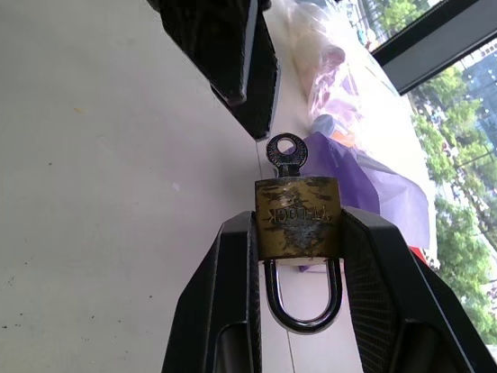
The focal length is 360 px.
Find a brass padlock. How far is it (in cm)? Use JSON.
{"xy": [299, 209], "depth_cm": 9.8}
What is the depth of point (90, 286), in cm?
18.5
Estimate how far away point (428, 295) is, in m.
0.062
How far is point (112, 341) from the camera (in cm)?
18.1
